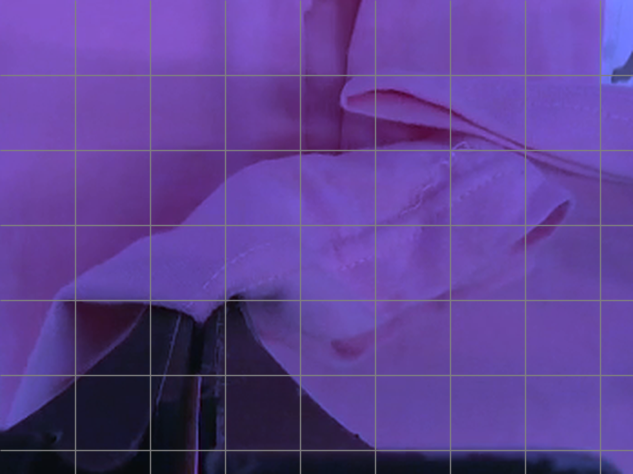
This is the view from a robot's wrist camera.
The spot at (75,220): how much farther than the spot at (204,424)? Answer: About 12.4 cm
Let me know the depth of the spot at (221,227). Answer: About 14.3 cm
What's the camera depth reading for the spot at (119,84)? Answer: About 19.9 cm
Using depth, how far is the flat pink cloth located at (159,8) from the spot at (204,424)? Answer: About 15.2 cm
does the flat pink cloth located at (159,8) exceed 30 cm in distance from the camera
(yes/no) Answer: No
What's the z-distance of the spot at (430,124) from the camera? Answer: About 18.2 cm
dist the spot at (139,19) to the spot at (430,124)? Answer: About 8.8 cm
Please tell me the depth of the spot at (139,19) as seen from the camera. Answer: About 19.7 cm
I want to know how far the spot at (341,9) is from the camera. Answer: About 22.3 cm
